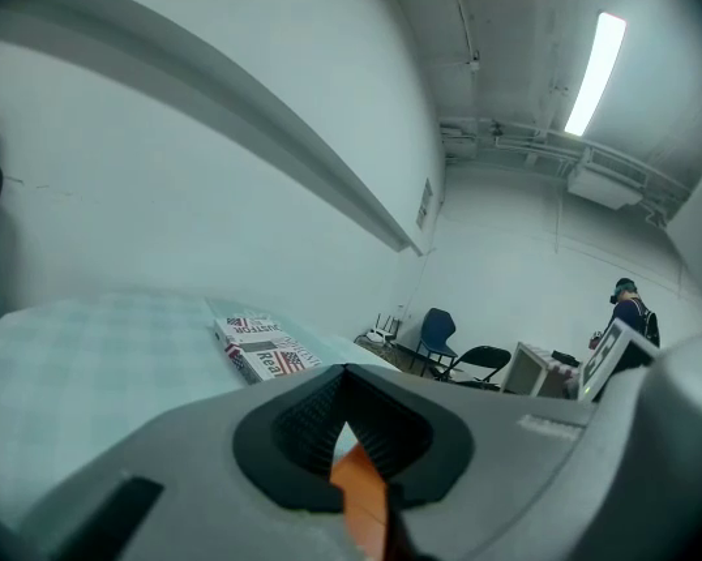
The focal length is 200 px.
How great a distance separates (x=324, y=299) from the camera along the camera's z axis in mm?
1323

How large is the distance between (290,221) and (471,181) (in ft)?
10.31

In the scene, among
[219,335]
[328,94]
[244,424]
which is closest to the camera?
[244,424]

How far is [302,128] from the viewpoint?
0.68 metres

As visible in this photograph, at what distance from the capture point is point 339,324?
1.59 meters

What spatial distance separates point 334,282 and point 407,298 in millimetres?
1899

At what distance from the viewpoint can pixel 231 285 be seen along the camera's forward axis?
0.73 metres

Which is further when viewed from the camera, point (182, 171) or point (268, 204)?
point (268, 204)

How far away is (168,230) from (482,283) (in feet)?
10.54

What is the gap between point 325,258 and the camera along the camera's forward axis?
1.22 metres

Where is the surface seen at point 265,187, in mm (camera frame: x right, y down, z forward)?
(-365, -405, 751)

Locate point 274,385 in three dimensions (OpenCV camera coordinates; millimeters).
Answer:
(-35, 49, 82)

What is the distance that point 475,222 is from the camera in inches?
104.73

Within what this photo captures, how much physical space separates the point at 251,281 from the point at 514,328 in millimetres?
3125

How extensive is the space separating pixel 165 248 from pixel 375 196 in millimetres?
1170

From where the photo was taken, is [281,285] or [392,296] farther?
[392,296]

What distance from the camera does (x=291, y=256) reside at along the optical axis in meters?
0.98

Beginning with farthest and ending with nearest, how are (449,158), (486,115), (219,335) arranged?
(449,158) > (486,115) > (219,335)

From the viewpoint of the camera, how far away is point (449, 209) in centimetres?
286.2

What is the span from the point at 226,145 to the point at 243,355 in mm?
730

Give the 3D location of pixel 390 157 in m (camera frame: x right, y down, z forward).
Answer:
(0.300, -0.887, 1.272)

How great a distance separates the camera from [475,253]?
8.619 ft
